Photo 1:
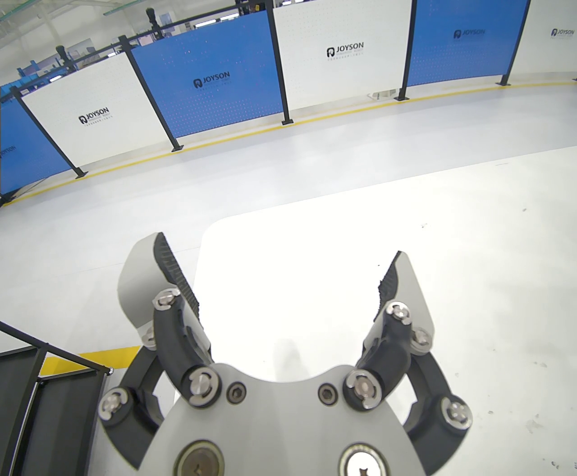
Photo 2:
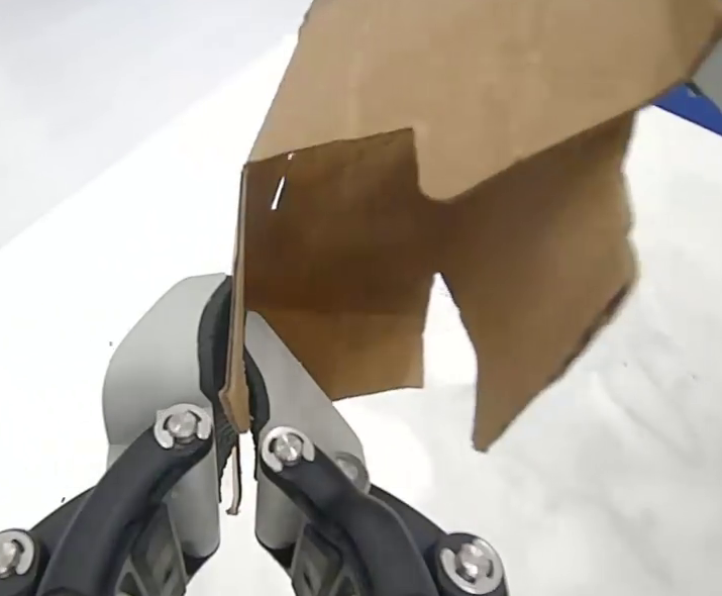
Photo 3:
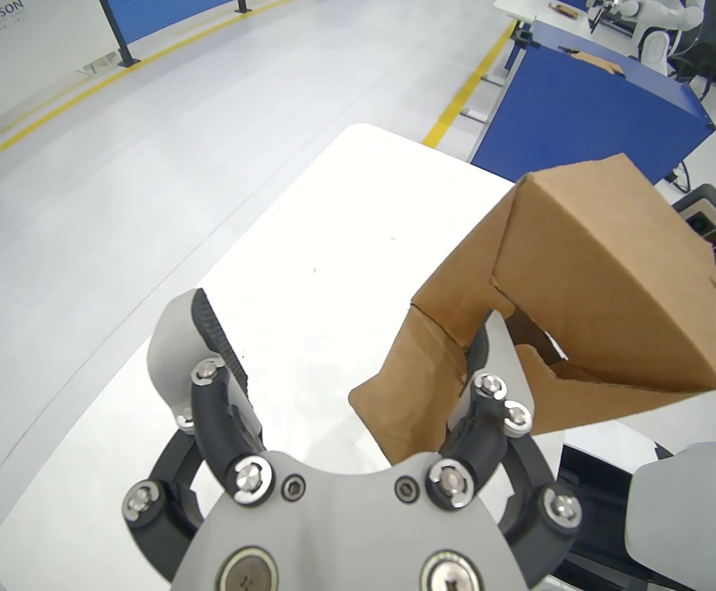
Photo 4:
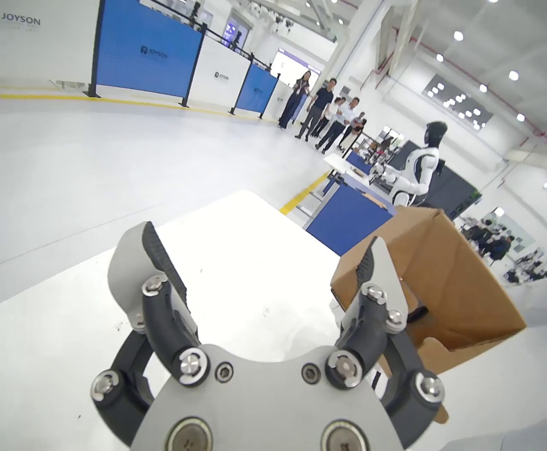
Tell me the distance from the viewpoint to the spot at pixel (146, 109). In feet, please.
8.4 feet
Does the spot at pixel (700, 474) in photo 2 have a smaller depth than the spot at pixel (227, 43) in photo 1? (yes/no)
yes
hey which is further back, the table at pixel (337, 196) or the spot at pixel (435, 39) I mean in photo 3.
the spot at pixel (435, 39)
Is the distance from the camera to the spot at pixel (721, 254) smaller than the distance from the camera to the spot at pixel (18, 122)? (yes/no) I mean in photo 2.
yes
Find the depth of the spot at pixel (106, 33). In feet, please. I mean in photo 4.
6.1 feet
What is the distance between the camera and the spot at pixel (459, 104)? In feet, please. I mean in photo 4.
17.5 feet
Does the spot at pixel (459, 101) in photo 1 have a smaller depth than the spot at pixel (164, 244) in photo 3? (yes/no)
no
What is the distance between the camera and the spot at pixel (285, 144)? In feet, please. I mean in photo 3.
5.4 feet
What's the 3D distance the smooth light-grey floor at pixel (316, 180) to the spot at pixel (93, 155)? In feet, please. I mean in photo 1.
9.3 feet
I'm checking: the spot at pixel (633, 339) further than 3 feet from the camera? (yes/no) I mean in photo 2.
no
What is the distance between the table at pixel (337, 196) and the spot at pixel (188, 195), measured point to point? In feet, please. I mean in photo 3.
4.2 feet
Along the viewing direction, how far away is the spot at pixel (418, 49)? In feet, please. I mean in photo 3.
7.8 feet
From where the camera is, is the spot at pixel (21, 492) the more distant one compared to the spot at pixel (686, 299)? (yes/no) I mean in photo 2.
no
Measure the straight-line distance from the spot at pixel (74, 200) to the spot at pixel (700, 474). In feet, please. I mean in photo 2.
1.7 feet
